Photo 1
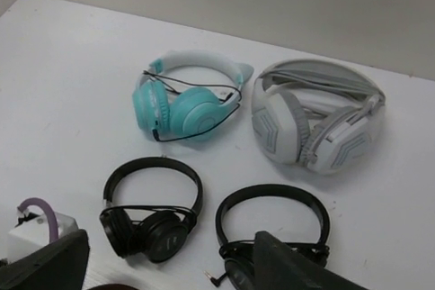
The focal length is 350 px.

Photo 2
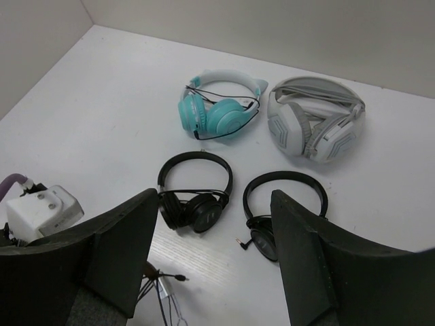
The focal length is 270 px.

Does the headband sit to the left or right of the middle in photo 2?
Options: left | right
right
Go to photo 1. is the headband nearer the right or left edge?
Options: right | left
left
